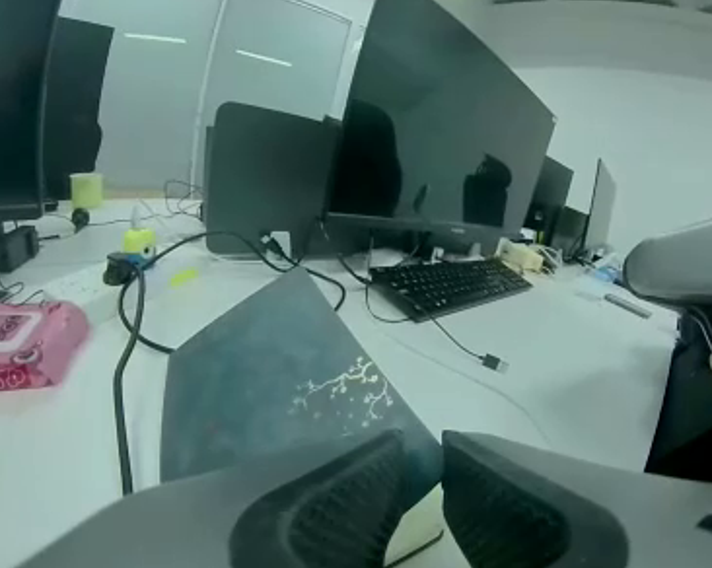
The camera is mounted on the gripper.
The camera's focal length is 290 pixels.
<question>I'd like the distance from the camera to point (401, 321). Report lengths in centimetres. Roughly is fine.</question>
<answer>Approximately 41 centimetres.</answer>
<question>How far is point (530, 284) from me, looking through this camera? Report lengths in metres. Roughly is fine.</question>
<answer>0.66 metres or so.</answer>
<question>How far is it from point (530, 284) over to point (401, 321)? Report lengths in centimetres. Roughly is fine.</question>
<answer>Looks like 45 centimetres.</answer>
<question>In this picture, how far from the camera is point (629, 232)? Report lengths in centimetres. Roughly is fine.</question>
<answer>201 centimetres, roughly.</answer>
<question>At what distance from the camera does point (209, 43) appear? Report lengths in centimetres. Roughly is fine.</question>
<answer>Roughly 213 centimetres.</answer>
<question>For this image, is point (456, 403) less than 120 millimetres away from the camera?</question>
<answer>No.</answer>
